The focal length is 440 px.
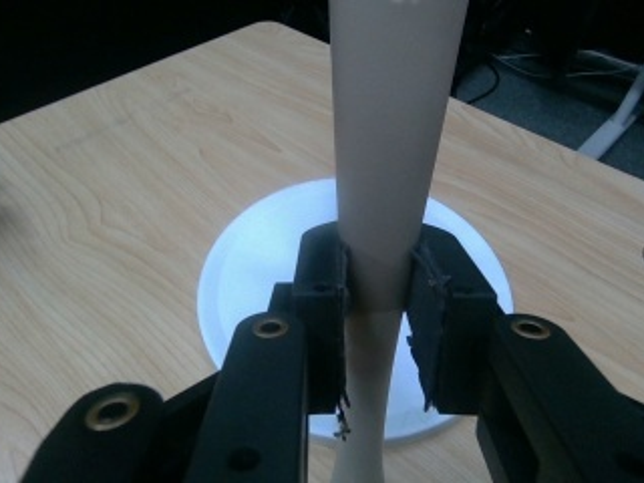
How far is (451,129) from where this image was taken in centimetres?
43.7

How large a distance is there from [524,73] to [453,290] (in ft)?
6.448

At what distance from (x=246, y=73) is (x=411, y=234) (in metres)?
0.478

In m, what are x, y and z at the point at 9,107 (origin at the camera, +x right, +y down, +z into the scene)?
(-0.835, -0.358, 1.178)

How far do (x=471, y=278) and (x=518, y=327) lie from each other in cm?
1.2

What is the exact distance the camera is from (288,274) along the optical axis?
0.997 feet

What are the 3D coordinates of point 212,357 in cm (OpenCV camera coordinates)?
(-6.5, 6.9, 26.0)

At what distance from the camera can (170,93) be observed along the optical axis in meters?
0.480

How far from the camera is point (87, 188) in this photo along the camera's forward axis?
0.377 m

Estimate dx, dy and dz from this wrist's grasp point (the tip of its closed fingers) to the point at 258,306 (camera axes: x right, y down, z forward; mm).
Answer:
(-52, 36, 173)

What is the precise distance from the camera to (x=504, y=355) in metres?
0.066

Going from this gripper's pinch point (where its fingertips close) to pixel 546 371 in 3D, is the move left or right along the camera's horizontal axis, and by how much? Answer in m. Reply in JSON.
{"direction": "right", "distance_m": 0.020}

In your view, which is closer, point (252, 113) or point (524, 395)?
point (524, 395)

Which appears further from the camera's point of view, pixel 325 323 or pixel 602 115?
pixel 602 115

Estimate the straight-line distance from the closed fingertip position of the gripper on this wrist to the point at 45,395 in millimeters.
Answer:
239

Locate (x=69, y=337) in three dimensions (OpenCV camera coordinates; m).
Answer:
(-0.161, 0.061, 0.281)

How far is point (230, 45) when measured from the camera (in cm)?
55.9

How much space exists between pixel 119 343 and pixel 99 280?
2.25 inches

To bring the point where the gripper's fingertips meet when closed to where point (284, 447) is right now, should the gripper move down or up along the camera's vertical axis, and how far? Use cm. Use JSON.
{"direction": "down", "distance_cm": 1.7}

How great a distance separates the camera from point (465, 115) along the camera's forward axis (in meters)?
0.454

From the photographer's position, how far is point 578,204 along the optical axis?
366 millimetres

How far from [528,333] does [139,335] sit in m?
0.265

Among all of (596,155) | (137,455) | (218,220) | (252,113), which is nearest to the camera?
(137,455)

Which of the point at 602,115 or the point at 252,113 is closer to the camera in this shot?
the point at 252,113

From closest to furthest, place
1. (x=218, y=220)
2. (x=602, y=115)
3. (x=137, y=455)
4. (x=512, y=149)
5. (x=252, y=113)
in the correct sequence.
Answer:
(x=137, y=455) → (x=218, y=220) → (x=512, y=149) → (x=252, y=113) → (x=602, y=115)

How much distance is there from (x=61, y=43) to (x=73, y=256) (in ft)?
3.705

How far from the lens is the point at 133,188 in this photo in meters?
0.377
